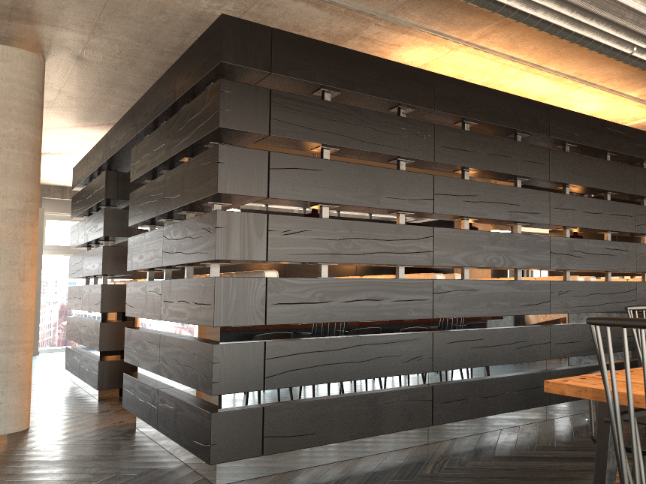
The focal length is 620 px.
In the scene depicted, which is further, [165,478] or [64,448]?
[64,448]

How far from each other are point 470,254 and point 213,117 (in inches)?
78.8

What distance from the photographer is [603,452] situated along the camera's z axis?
2101 millimetres

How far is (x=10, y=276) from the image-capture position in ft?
19.4

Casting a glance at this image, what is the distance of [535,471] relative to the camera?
3.60m

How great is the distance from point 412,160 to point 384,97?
497 mm

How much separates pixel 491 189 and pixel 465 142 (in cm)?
43

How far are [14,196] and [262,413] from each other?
3166 millimetres

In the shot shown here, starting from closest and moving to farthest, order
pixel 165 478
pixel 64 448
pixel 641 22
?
pixel 641 22, pixel 165 478, pixel 64 448

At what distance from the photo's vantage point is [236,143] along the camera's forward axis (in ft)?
14.4

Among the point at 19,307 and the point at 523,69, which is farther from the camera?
the point at 19,307

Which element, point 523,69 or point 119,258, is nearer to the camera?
point 523,69

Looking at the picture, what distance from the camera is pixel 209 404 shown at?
407 centimetres

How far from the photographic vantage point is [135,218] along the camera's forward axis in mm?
5901

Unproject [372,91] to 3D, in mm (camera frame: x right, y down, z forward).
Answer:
(337, -1035, 4419)

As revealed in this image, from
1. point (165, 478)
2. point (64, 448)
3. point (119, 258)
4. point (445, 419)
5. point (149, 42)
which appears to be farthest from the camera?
point (119, 258)

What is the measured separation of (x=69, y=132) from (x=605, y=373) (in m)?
8.43

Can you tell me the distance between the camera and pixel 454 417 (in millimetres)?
4539

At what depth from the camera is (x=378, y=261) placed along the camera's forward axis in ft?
14.3

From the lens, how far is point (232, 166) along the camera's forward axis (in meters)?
4.00

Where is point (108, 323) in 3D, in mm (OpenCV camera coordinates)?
(-2053, 833, 7206)

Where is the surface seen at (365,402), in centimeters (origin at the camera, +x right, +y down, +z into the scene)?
(28, 107, 425)

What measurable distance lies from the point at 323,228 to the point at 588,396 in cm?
253
